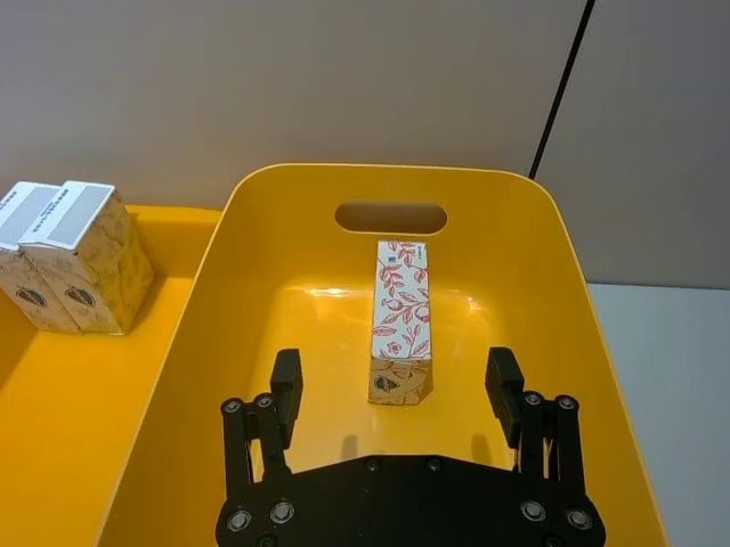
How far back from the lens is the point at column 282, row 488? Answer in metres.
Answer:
approximately 0.114 metres
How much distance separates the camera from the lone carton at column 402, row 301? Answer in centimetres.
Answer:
approximately 29.1 centimetres
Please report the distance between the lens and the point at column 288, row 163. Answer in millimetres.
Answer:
approximately 313 millimetres
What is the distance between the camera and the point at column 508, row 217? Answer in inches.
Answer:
approximately 12.2 inches
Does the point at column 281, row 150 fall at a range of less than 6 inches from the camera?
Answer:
nope
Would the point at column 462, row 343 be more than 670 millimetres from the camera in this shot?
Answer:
nope
